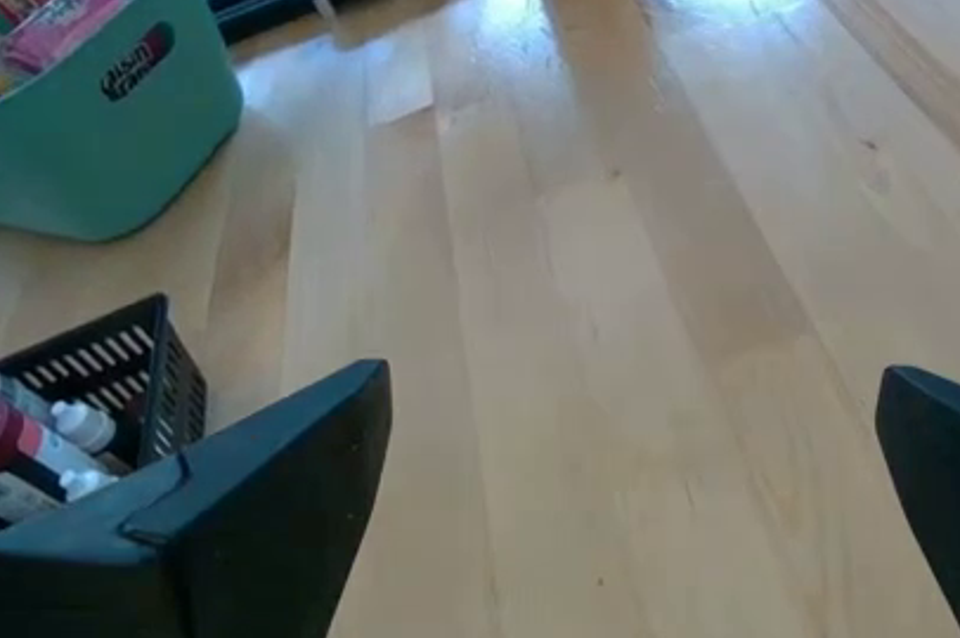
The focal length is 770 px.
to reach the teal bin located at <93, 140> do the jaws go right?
No
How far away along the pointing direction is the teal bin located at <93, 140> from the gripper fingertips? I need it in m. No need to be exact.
It's 0.33 m.
